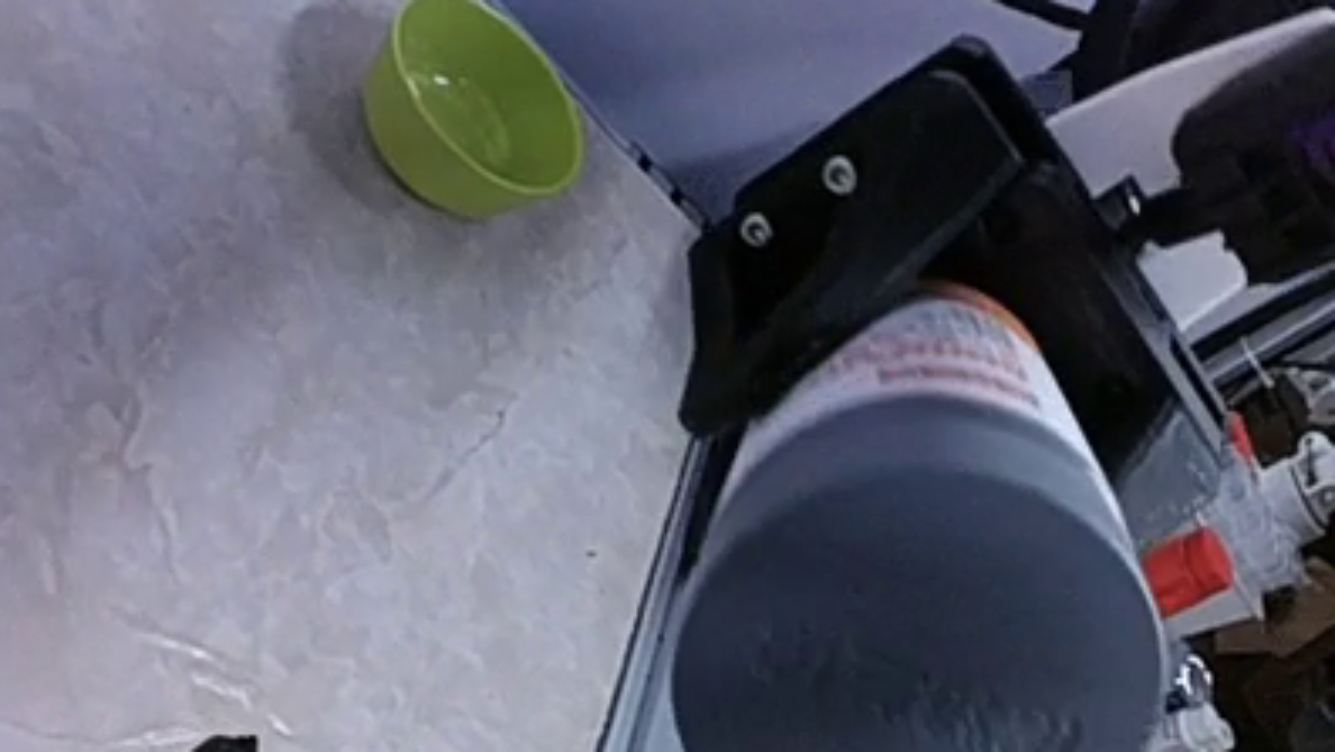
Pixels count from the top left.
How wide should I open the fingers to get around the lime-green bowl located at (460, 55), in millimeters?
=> It's about 107 millimeters across.
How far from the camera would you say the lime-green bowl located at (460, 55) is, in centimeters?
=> Somewhere near 56.3 centimeters.
